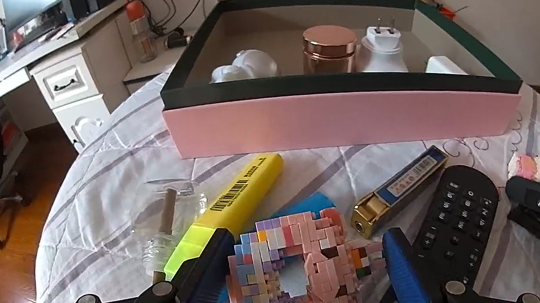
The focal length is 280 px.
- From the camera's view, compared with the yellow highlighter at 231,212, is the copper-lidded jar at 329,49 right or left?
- right
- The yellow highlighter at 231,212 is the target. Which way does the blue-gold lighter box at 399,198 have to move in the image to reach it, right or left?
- left
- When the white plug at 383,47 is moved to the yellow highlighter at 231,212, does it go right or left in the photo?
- left
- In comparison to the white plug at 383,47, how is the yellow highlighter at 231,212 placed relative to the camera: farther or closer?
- closer
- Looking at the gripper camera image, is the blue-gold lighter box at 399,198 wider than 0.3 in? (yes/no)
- yes
